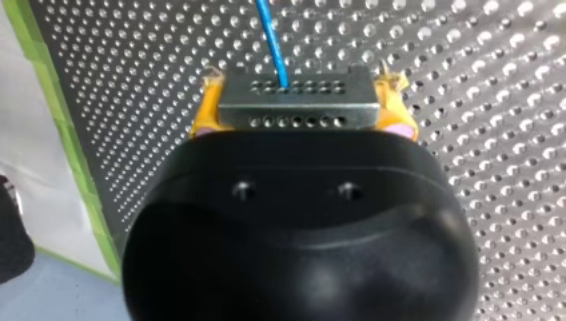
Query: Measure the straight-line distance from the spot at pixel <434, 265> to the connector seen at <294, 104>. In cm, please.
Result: 6.1 cm.
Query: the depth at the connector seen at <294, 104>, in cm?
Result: 11.6 cm.
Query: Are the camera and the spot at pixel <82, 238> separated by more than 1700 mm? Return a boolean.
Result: False
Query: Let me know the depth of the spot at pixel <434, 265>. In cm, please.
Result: 7.2 cm.
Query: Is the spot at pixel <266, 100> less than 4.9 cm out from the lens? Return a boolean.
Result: False
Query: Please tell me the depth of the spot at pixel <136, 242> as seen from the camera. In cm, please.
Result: 7.9 cm.
